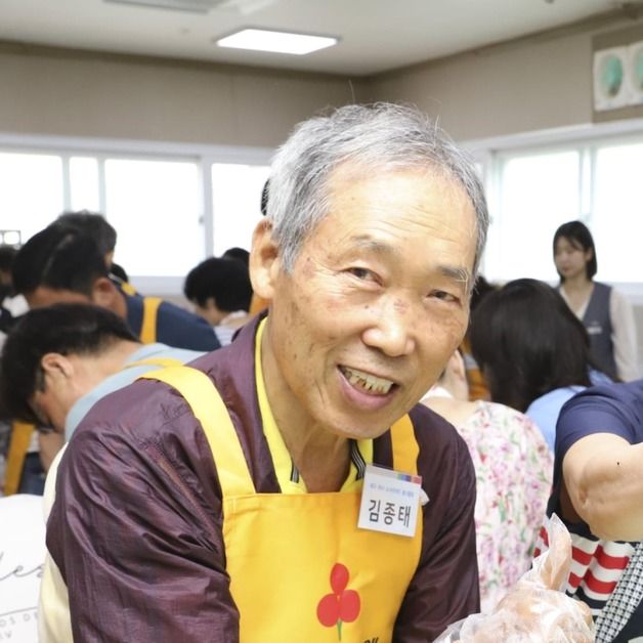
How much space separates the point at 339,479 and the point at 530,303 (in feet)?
4.31

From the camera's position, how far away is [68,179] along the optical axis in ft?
23.5

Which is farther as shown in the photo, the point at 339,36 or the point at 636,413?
the point at 339,36

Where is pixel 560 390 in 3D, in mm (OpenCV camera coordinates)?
(590, 171, 2236)

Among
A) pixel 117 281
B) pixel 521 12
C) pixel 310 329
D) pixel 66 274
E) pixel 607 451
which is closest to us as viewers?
pixel 310 329

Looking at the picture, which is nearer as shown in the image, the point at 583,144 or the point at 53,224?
the point at 53,224

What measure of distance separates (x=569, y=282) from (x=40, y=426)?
3.50m

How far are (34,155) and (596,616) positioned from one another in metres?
6.60

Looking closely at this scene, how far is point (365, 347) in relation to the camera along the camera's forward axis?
2.90 ft

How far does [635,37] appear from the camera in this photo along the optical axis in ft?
19.1

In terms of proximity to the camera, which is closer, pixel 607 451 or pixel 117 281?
pixel 607 451

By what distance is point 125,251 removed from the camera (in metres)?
7.35

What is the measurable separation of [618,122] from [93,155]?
13.0 feet

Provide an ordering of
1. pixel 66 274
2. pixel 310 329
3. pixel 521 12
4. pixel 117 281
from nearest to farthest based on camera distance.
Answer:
pixel 310 329 → pixel 66 274 → pixel 117 281 → pixel 521 12

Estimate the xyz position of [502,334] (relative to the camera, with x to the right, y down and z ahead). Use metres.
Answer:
(0.45, 0.03, 2.28)

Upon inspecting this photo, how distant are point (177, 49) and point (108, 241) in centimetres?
414

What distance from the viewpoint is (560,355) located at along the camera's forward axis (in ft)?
7.36

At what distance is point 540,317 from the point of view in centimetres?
225

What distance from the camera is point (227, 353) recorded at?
40.5 inches

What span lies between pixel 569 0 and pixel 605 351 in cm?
231

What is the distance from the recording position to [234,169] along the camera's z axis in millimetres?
7793

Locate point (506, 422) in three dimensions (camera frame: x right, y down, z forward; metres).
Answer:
(0.41, 0.22, 2.00)

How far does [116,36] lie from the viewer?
21.2 feet
